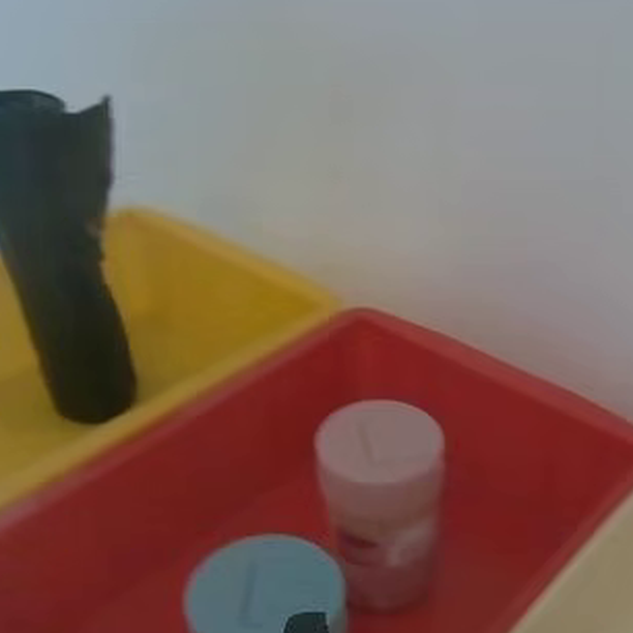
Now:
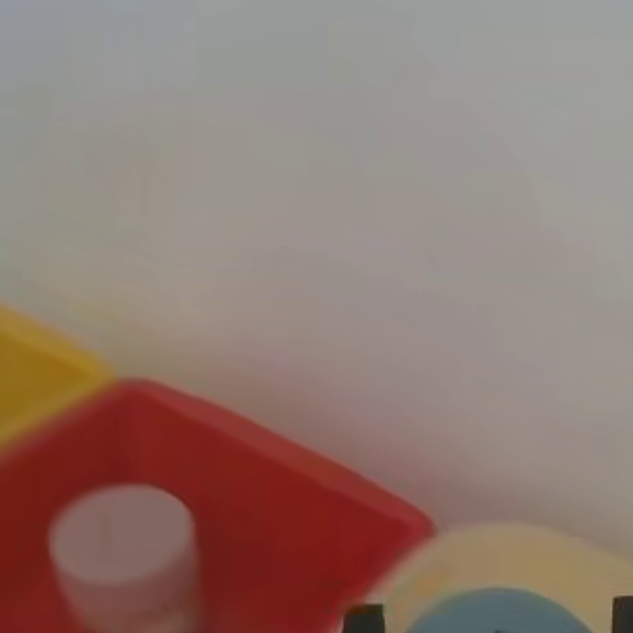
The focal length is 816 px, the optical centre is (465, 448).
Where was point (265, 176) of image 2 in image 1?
[370, 74]
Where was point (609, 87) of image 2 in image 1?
out of view
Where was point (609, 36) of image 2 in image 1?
out of view
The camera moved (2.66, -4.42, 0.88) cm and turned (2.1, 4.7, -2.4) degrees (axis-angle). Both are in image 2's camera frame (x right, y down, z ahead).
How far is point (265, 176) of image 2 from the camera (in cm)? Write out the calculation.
Match in image 1: (370, 74)
Lens distortion: small
Corrected for the turn = (370, 74) rotated by (-2.1, -4.7, 2.4) degrees = (319, 100)
Shift in y = 100 - 176 = -76 px
Pixels from centre = 100 - 448 = -348 px
Depth = (focal length * move down - pixels from centre * move ahead) / shift = (816 * (-4.42) - (-348) * 0.88) / (-76) = (-3606.72 - (-306.24)) / (-76) = -3300.48 / (-76) = 43.4 cm
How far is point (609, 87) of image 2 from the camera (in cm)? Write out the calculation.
Match in image 1: out of view, so can't triangulate
Depth by eye ≈ 29.2 cm
